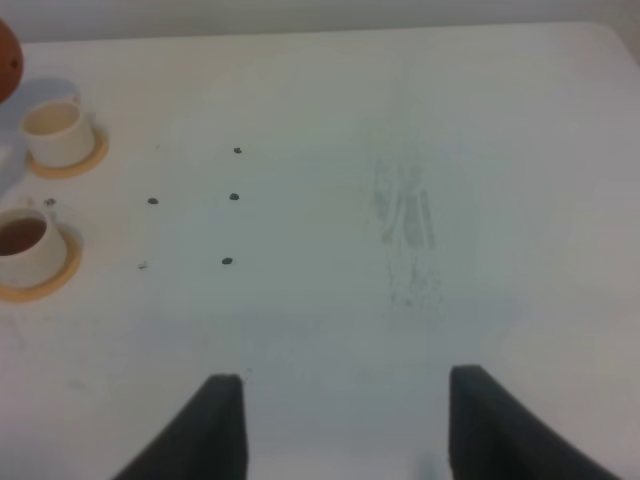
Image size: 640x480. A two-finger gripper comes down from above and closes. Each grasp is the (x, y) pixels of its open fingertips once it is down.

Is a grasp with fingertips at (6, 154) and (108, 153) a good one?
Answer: Yes

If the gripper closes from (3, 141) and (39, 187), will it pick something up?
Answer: No

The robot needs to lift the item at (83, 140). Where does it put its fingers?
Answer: [[17, 158], [105, 130]]

